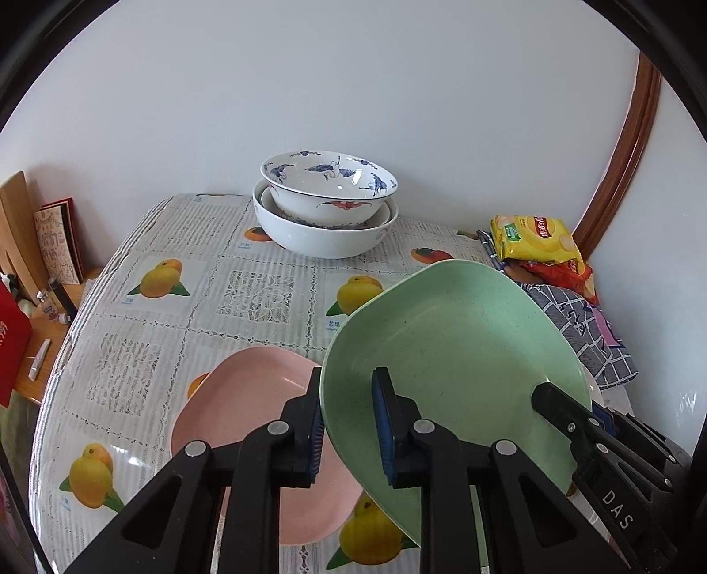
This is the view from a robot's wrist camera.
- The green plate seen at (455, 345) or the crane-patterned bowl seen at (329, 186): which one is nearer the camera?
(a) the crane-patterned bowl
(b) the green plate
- b
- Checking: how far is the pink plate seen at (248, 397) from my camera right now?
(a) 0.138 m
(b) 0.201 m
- b
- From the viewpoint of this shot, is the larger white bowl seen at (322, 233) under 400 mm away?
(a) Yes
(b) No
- a
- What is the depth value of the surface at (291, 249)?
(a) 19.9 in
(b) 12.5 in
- b
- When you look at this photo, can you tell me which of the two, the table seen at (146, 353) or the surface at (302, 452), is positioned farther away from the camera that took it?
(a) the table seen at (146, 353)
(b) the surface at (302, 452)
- a
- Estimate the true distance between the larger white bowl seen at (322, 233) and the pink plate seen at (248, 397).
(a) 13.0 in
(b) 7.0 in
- b
